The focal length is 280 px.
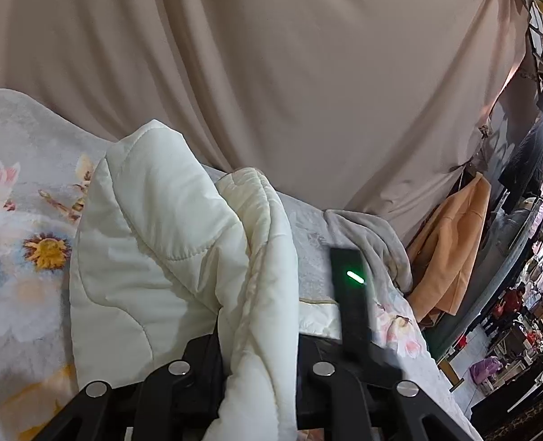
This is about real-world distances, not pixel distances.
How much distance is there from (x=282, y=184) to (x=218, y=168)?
0.172 m

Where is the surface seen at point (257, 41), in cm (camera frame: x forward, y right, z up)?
(40.7, -1.8, 31.0)

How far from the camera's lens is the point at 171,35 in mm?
363

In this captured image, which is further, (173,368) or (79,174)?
(79,174)

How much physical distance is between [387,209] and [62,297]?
784mm

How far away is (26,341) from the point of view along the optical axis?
0.547ft

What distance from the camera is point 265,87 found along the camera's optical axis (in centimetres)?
48.2

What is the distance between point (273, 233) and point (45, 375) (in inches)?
9.71

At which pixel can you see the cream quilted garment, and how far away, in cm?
(162, 243), 11.3 cm

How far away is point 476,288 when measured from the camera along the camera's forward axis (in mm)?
787

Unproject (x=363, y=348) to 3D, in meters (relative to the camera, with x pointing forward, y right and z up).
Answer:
(0.156, 0.060, -0.079)

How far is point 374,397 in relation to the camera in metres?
0.066

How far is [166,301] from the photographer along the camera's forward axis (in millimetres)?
113

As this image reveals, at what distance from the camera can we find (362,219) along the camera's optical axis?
0.765 metres

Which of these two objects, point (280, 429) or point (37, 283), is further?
point (37, 283)

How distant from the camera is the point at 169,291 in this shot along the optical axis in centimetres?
11.5

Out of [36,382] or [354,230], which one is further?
[354,230]
